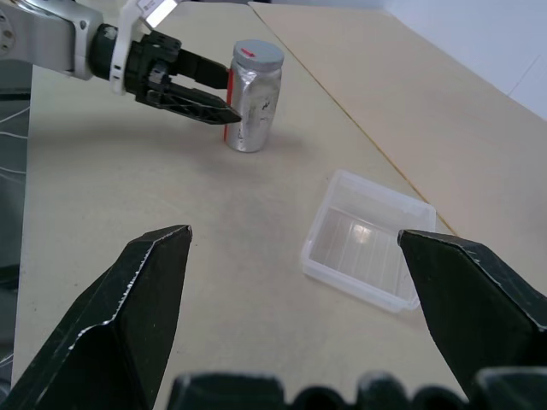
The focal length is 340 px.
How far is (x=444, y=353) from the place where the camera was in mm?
80

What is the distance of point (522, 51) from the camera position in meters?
0.620

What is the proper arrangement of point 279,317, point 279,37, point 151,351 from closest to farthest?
point 151,351 → point 279,317 → point 279,37

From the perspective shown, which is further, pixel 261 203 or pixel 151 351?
pixel 261 203

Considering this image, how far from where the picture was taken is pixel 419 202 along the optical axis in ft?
1.103

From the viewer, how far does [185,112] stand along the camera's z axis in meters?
0.328

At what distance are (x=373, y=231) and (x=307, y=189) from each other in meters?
0.081

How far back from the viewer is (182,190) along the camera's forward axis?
0.330m

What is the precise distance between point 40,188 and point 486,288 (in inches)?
13.46

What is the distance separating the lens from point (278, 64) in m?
0.317

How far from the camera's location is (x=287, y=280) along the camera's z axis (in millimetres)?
283

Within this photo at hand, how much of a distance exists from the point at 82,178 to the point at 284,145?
220mm

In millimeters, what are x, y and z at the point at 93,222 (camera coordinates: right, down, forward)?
(-150, 15, 286)

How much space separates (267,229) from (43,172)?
0.707ft

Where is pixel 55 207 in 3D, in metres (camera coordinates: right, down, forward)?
(-0.184, 0.002, 0.289)

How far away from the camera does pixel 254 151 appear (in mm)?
389

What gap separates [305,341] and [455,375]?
0.610ft

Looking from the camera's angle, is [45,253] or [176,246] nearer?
[176,246]

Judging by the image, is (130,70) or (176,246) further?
(130,70)

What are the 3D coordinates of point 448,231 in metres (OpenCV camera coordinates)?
(0.192, 0.029, 0.360)

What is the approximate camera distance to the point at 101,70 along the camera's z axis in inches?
12.32

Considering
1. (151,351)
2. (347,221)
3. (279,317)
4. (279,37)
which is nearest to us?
(151,351)

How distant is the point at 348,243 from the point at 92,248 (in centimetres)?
22.3
